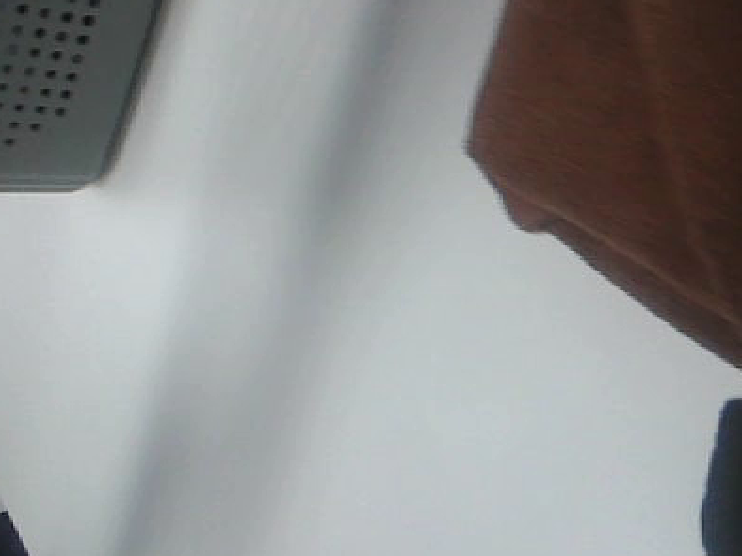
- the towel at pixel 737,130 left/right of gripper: right
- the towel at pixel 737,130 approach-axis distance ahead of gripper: 5.9 cm
